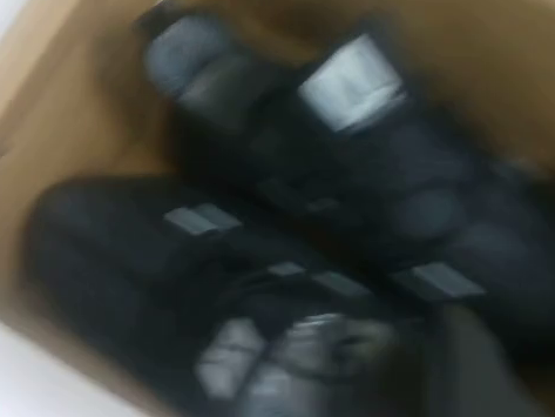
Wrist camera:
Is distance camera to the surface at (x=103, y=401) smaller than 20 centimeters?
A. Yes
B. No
B. No
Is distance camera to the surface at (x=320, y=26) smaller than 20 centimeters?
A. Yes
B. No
B. No
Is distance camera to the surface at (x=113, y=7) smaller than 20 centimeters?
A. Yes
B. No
B. No
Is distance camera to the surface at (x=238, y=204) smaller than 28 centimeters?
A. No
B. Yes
A. No
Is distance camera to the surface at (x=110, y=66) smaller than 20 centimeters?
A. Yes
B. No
B. No
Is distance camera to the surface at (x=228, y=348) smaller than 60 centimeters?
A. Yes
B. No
A. Yes
